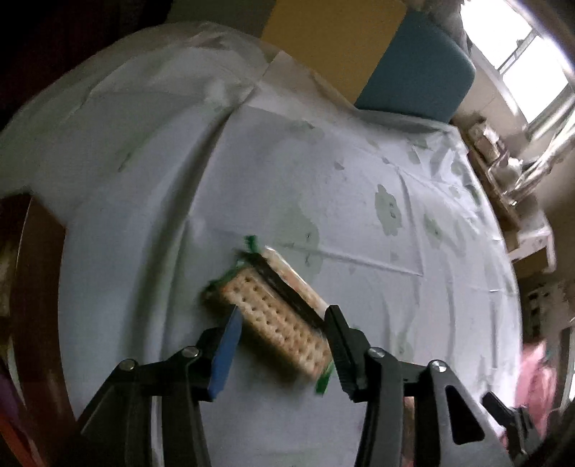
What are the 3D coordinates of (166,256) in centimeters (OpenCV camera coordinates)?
(-7.8, 0.4, 13.5)

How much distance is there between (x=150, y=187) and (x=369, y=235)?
20.3 cm

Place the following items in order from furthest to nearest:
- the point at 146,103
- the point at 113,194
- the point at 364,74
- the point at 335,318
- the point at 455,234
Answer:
the point at 364,74, the point at 455,234, the point at 146,103, the point at 113,194, the point at 335,318

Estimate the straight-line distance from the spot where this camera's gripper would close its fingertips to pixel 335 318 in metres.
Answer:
0.04

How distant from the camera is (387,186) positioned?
24.9 cm

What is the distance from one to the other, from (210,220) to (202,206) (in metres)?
0.01

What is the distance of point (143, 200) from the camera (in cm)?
14.3

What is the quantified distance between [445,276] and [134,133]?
0.40 meters

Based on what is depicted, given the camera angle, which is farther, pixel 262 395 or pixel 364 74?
pixel 364 74

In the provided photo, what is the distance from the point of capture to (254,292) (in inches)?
5.32

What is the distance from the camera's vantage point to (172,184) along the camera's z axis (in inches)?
6.16

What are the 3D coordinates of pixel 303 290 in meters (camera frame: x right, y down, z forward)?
(0.013, 0.026, 0.143)

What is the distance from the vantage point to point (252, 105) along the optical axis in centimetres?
22.5

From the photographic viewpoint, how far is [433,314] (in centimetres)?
20.4

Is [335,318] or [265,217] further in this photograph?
[265,217]

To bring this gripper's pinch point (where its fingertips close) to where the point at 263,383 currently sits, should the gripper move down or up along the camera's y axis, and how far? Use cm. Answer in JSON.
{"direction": "down", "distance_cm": 5.2}

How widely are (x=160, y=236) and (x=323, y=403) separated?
0.555 feet

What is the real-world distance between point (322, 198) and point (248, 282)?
111 millimetres

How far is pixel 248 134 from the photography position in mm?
200

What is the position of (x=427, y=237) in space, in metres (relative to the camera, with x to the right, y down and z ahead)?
(0.191, -0.018, 0.246)

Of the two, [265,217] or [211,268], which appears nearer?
[211,268]

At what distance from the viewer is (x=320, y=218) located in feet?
0.62

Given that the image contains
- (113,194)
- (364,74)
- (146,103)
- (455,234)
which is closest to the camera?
(113,194)

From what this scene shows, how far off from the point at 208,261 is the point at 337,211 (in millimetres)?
126

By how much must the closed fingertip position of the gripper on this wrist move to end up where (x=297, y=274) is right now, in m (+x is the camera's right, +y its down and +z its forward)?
(0.010, -0.019, 0.019)

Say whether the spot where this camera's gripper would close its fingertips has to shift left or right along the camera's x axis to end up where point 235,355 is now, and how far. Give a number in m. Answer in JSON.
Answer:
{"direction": "left", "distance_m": 0.030}

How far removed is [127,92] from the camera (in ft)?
0.58
